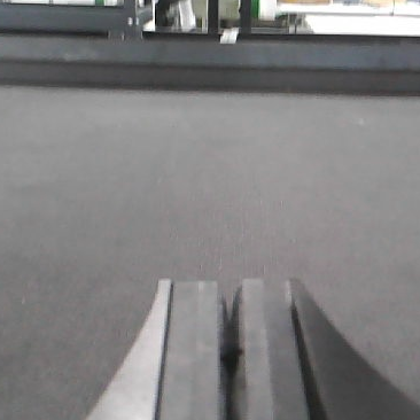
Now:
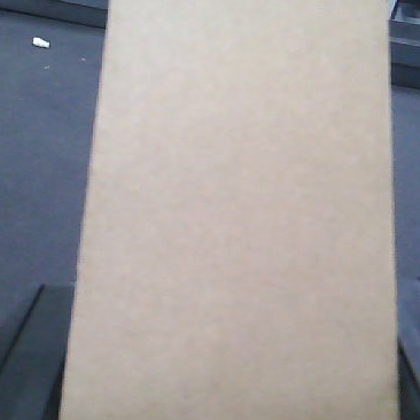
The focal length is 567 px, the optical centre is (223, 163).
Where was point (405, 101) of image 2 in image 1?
[261, 100]
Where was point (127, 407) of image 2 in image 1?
out of view
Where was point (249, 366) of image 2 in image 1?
out of view
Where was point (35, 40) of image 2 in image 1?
out of view
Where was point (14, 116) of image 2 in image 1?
out of view
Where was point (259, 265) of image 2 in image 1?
out of view
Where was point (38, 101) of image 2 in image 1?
out of view
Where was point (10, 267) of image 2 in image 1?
out of view
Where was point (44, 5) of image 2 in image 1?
out of view
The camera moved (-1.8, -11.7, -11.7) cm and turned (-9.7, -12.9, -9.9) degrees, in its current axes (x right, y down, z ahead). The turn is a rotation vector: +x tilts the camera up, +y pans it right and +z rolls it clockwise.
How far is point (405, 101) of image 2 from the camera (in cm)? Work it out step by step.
Same point in image 1: (261, 100)
Lens distortion: small
Without the rotation = (261, 100) rotated by (9.7, 12.9, 9.9) degrees = (417, 15)
Shift in y = 15 − 101 = -86 px
Pixels from centre = 15 − 163 = -148 px
Depth = (focal length × move down − pixels from centre × move ahead) / shift = (567 × (-11.7) − (-148) × (-11.7)) / (-86) = (-6633.9 − 1731.6) / (-86) = -8365.5 / (-86) = 97.3 cm
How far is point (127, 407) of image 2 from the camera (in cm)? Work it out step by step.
Same point in image 1: out of view, so can't triangulate
Depth by eye ≈ 7.8 cm
